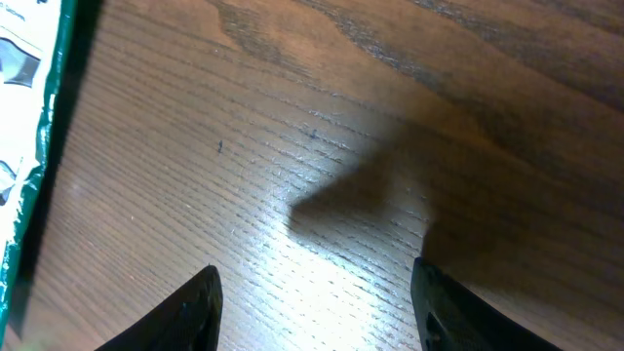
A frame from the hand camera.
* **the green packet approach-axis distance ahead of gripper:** 6.2 cm
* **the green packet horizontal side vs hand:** left
